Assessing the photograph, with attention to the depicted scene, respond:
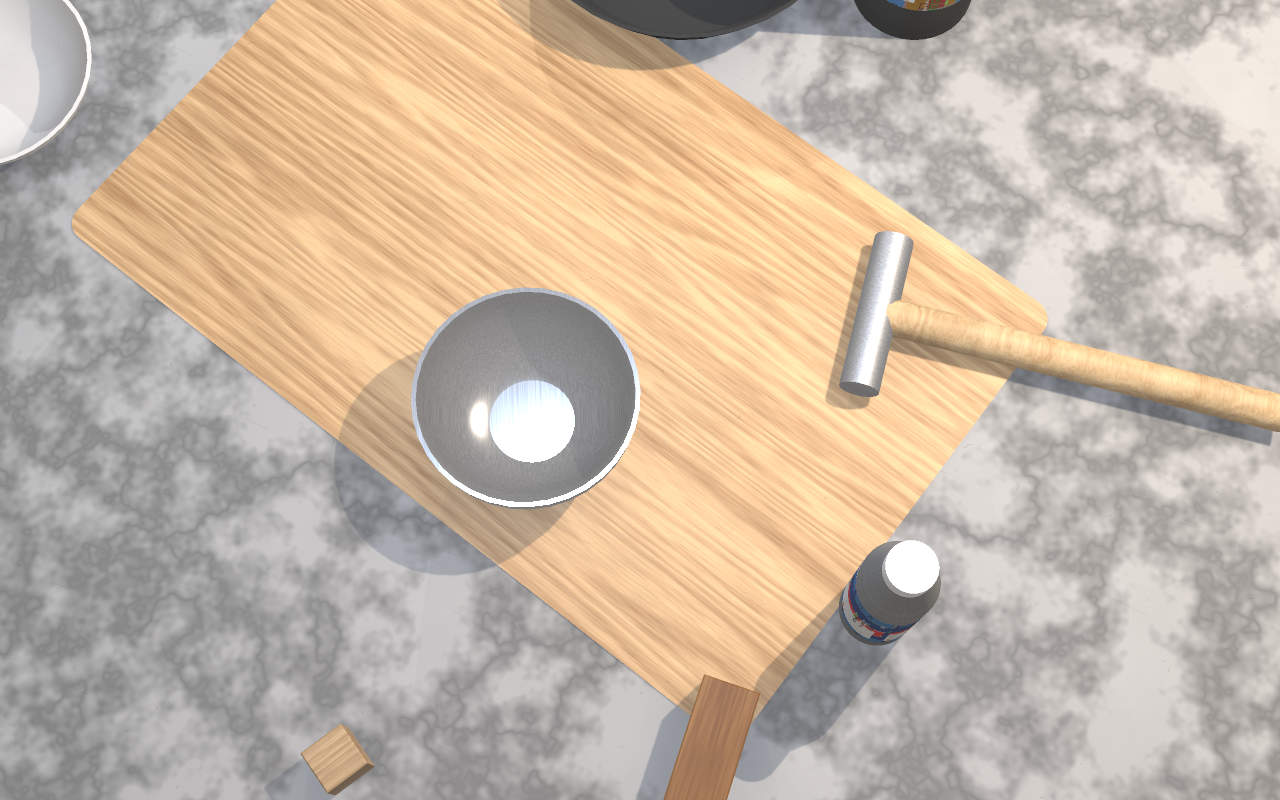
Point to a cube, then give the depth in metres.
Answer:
(337, 759), 0.963 metres

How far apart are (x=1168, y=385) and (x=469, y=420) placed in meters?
0.459

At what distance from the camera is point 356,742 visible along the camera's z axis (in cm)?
98.3

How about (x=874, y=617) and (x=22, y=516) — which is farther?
(x=22, y=516)

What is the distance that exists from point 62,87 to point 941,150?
2.041 ft

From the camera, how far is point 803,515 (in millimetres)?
1036

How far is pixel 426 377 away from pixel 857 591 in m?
0.304

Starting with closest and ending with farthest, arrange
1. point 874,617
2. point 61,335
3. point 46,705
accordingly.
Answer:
1. point 874,617
2. point 46,705
3. point 61,335

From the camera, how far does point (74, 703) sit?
3.290ft

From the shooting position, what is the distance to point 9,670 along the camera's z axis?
1.009 m

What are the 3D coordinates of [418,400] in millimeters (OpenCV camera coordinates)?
(-140, 0, 1000)

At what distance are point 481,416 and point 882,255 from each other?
0.947ft

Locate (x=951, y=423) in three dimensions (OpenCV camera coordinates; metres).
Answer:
(0.207, 0.016, 1.054)

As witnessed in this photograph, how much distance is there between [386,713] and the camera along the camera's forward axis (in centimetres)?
100.0

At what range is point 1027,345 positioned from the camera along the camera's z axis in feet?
3.420

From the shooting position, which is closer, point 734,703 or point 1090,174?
point 734,703

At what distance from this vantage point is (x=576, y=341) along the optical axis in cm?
104.4

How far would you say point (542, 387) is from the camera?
3.468 ft

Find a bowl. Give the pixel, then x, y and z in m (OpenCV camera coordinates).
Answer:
[525,398], at (-0.076, -0.001, 1.055)
